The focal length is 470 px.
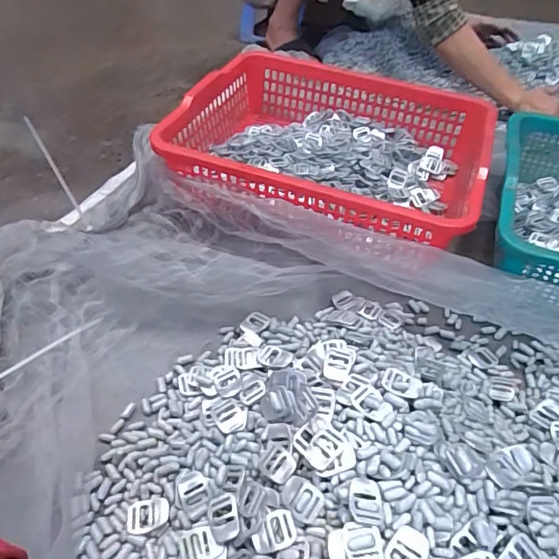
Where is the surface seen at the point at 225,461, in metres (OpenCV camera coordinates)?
(-0.054, 0.184, 0.476)

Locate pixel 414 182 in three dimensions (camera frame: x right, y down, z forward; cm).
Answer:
(23.7, -17.1, 83.0)

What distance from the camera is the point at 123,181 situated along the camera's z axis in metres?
0.808

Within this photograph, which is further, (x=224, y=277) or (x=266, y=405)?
(x=224, y=277)

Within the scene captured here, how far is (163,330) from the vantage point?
1.979ft

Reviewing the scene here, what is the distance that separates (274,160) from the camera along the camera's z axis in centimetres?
76.3

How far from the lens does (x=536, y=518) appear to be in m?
0.418

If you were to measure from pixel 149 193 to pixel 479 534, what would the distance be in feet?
2.039

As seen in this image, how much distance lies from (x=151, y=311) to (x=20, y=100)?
0.903 meters

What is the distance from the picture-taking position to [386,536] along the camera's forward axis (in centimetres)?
38.4

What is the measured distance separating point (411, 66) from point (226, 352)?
964 mm

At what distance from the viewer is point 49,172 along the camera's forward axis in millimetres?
1015

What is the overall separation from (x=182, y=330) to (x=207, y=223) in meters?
0.174

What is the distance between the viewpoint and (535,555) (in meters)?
0.402

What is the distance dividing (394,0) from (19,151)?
3.992 feet

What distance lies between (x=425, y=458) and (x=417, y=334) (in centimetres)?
20.2

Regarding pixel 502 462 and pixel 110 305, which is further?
pixel 110 305

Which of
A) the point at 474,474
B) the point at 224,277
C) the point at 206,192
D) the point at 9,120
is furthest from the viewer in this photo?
the point at 9,120

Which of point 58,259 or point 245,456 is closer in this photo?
point 245,456

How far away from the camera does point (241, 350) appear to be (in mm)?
566

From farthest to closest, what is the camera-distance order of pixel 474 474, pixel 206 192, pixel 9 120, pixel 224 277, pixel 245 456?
pixel 9 120 → pixel 206 192 → pixel 224 277 → pixel 245 456 → pixel 474 474

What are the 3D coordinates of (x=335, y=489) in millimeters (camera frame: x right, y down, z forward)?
(49, 185, 417)

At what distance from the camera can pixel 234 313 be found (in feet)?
2.033
